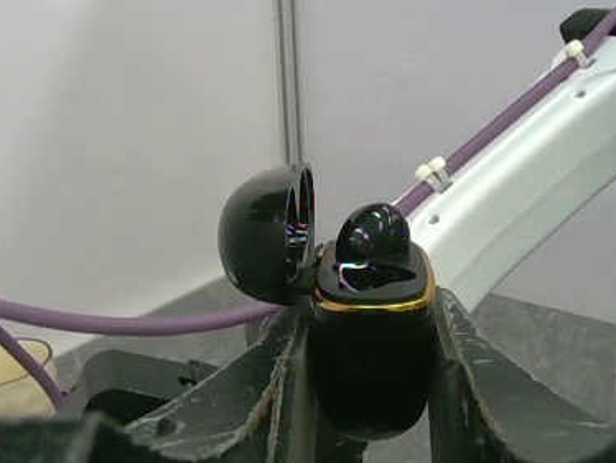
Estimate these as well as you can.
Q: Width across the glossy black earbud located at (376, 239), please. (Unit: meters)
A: 0.015 meters wide.
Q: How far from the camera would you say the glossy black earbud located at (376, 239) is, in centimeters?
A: 13.4 centimeters or so.
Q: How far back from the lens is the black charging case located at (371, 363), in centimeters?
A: About 12.2 centimeters from the camera.
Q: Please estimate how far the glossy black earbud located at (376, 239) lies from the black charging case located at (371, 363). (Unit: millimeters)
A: The distance is about 26 millimeters.
